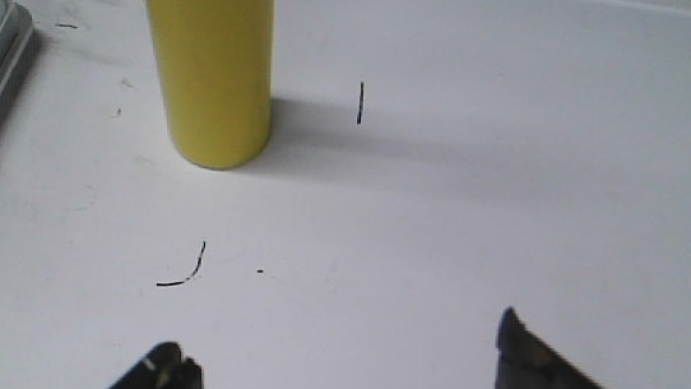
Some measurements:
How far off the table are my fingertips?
To bring its tips level with the table, the hand must descend 20.8 centimetres.
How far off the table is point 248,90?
Relative to the table, the height of point 248,90 is 6.7 centimetres.
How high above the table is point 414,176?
Measured up from the table, point 414,176 is at 0.0 centimetres.
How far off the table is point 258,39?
Measured up from the table, point 258,39 is at 10.2 centimetres.
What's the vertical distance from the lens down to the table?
The camera is 32.2 centimetres above the table.
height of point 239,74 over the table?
Measured up from the table, point 239,74 is at 8.3 centimetres.
